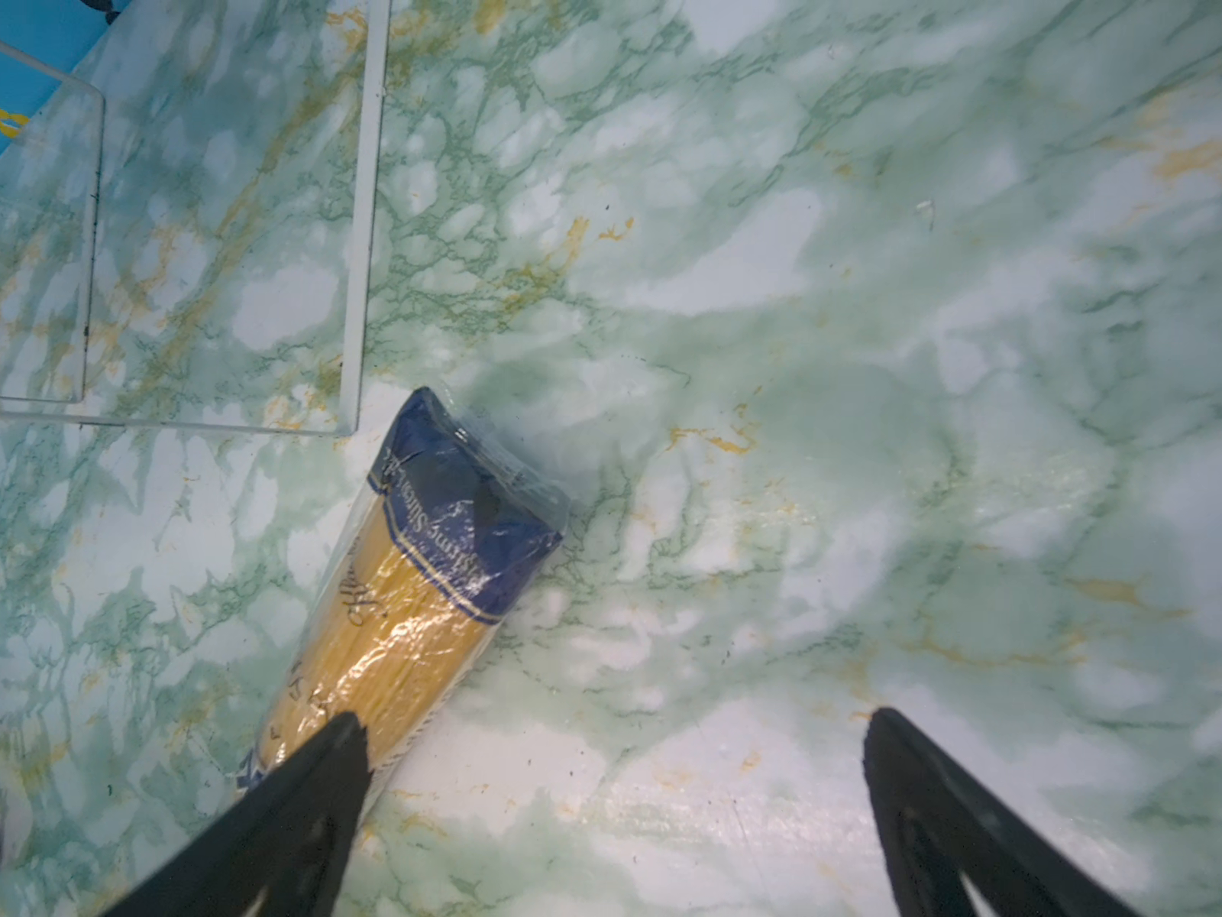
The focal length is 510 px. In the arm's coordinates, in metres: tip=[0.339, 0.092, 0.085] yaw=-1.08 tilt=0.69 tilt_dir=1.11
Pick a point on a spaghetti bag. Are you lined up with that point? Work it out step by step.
Spaghetti bag: pixel (452, 523)
Where the gripper would land, going straight down: (706, 635)
Error right in the image ≈ -0.058 m
Error up in the image ≈ 0.034 m
Image right, in the arm's axes = (cos(yaw), sin(yaw)) = (cos(-1.08), sin(-1.08)) = (0.471, -0.882)
Image up, in the arm's axes = (-sin(yaw), cos(yaw)) = (0.882, 0.471)
Move = error right · image right + error up · image up = -0.058 · (0.471, -0.882) + 0.034 · (0.882, 0.471) = (0.003, 0.067) m
Goal = tip + move = (0.339, 0.092) + (0.003, 0.067) = (0.342, 0.159) m
Distance to move = √(0.003² + 0.067²) = 0.067 m
Lined up (within 0.02 m)? 0.067 ≥ 0.02, so no
